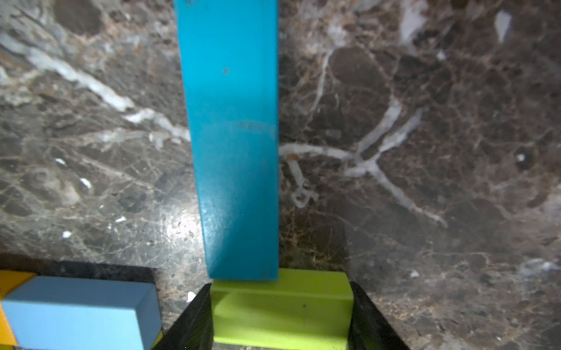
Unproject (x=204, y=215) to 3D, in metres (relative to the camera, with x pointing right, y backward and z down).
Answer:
(-0.027, -0.072, 0.012)

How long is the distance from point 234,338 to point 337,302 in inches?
1.84

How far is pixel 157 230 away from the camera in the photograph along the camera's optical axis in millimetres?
92

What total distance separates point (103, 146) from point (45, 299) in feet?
0.24

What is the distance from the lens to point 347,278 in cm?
8.7

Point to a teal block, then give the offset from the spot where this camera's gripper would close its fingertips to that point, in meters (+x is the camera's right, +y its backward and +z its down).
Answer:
(234,136), offset (-0.015, 0.031, -0.064)

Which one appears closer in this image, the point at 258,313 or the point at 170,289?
the point at 258,313

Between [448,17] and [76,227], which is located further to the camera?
[76,227]

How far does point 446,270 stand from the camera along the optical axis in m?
0.10

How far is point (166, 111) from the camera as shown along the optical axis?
7.7 cm

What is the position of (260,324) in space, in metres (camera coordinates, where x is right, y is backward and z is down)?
(-0.007, -0.082, 0.056)

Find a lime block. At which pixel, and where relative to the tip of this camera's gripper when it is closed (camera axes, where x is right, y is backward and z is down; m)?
(282, 315), offset (0.001, 0.015, 0.001)

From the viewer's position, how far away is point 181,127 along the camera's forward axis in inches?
3.08

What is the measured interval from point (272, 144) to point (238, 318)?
0.227ft

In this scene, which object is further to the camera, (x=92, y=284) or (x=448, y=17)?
(x=92, y=284)

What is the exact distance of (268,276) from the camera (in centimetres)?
7.8

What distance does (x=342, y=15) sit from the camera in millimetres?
66

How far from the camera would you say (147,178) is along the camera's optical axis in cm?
8.5

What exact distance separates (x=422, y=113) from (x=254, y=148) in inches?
2.56
